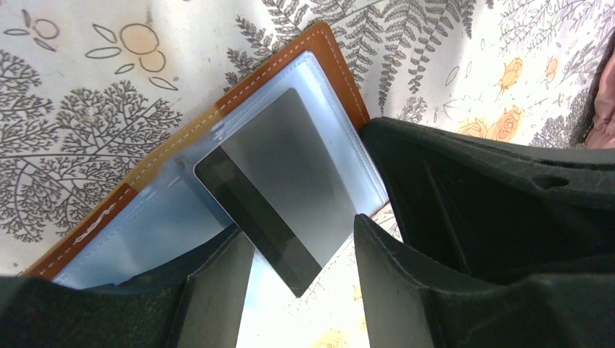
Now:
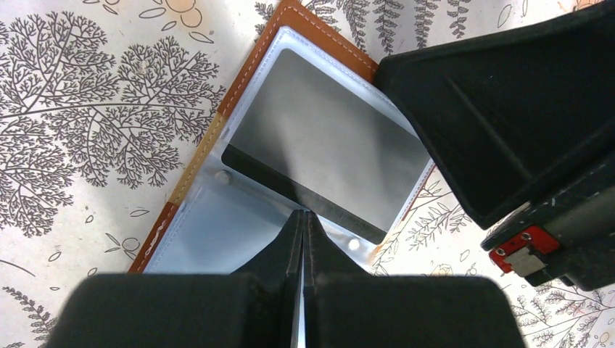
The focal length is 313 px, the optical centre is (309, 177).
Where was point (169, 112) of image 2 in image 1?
[122, 162]
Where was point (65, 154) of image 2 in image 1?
out of view
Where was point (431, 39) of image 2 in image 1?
[391, 94]
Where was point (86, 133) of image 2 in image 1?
[13, 187]
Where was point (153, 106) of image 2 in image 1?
[102, 157]
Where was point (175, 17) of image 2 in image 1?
[132, 59]
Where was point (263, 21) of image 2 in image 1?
[235, 69]
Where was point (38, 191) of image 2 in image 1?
out of view
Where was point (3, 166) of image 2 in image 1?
out of view
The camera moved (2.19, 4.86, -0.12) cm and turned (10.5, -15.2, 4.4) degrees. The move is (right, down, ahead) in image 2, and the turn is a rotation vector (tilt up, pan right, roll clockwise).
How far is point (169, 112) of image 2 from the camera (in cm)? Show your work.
Match in image 1: (122, 162)
Lens distortion: small
Corrected for the turn = (122, 162) rotated by (-10.5, 15.2, -4.4) degrees = (222, 228)
Shift in y = 228 - 112 = 116 px
Pixels from centre = 228 - 177 = 51 px
Depth = (focal length * move down - pixels from centre * move ahead) / shift = (313 * 4.86 - 51 * (-0.12)) / 116 = (1521.18 - (-6.12)) / 116 = 1527.3 / 116 = 13.2 cm
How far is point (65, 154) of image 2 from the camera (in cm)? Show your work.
Match in image 1: out of view, so can't triangulate
Depth ~ 12.4 cm
